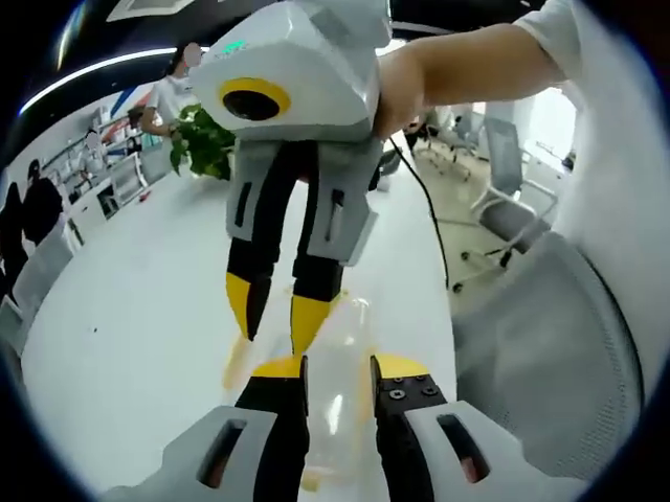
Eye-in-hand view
What depth would a depth sensor at the camera report for the potted plant at [204, 141]? Measure in metres. Just the number. 0.44
I'd like the distance from the camera to pixel [219, 212]. Measure in metres. Just the number. 0.47
What's the depth to pixel [453, 122]? Measure in metres. Just the number. 2.79
What depth would a depth sensor at the camera report for pixel [465, 202]? Measure in metres. Just the number. 2.13
